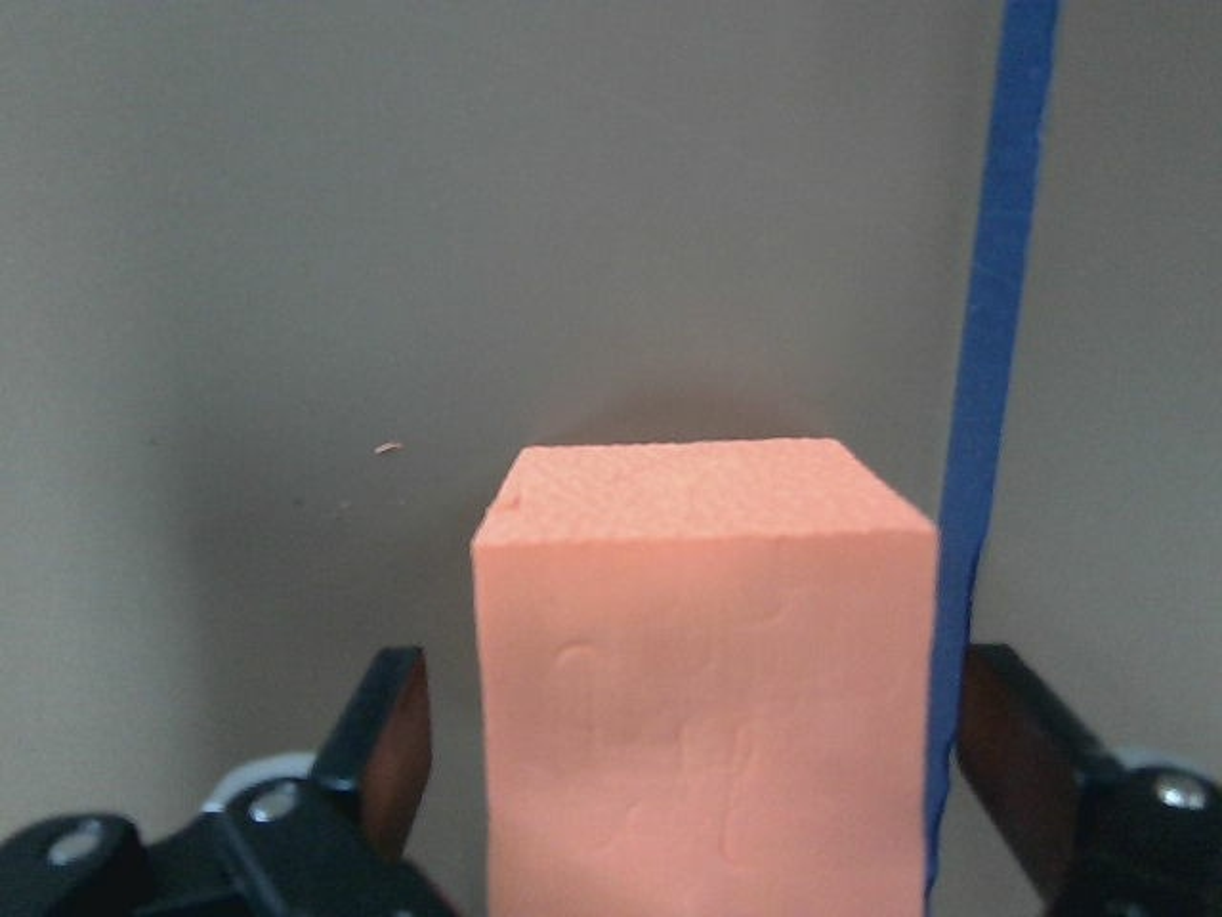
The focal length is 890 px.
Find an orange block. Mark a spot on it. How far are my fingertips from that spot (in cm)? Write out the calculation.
Where the fingertips would meet: at (691, 672), depth ≈ 15.9 cm
Orange block: at (707, 612), depth ≈ 11.1 cm
Ahead = object depth - fingertip depth = 11.1 - 15.9 = -4.8 cm
Right of the fingertips ≈ -0.1 cm
Down from the fingertips ≈ -1.9 cm
Total distance = √(ahead² + right² + down²) = √((-4.8)² + (-0.1)² + (-1.9)²) = 5.2 cm
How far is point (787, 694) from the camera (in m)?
0.113
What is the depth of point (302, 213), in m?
0.161
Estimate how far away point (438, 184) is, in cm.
16.0
